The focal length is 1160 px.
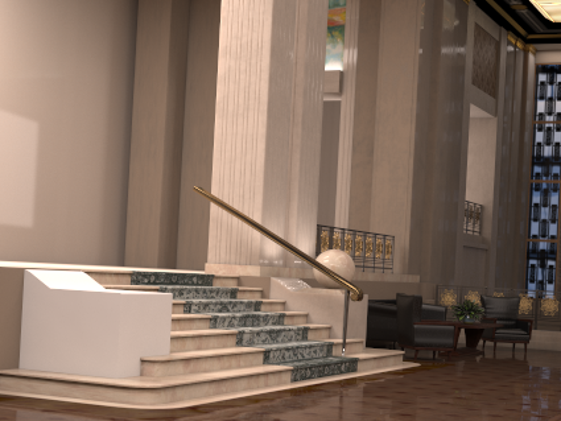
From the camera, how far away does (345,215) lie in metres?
20.5

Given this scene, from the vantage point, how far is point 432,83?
19922 mm

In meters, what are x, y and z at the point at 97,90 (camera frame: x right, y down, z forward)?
(-3.27, -2.13, 20.79)

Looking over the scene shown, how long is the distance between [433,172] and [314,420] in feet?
39.3

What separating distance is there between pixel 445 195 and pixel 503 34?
5.29 m

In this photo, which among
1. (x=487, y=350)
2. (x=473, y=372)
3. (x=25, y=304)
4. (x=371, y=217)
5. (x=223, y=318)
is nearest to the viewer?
(x=25, y=304)

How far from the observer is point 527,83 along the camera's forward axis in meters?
26.0

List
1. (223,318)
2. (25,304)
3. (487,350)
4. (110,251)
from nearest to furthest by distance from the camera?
(25,304) → (223,318) → (487,350) → (110,251)

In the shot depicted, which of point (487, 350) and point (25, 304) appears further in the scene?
point (487, 350)

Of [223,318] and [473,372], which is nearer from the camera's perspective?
[223,318]

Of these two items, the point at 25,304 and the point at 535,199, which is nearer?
the point at 25,304

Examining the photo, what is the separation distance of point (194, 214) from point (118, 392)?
42.9ft

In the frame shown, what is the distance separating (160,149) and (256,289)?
8.03 m

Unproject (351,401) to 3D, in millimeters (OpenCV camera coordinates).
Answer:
(590, 1585, 9571)

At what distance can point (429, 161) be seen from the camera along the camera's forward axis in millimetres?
19853

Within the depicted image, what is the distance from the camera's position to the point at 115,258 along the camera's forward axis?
70.4 ft

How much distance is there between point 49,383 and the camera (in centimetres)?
889

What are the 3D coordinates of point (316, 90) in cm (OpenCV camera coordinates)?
(47, -157, 1537)

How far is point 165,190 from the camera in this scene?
69.8 ft

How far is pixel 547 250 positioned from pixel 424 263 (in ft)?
24.3

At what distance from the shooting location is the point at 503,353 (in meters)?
17.3

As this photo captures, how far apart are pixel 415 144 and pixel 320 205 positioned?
31.0ft

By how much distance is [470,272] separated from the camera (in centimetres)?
2311
